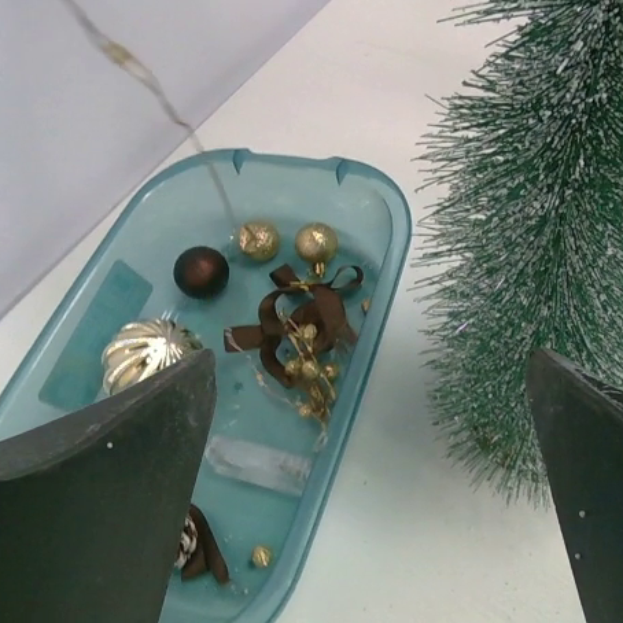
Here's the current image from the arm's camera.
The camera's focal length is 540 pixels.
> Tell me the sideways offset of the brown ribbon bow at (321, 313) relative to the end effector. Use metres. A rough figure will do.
0.04 metres left
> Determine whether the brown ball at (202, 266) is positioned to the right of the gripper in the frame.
No
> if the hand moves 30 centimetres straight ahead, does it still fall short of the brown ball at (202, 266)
No
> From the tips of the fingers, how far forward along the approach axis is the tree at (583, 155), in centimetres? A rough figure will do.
About 6 centimetres
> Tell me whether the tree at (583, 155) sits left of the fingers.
No
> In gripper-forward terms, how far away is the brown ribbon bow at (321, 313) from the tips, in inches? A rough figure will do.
About 7 inches
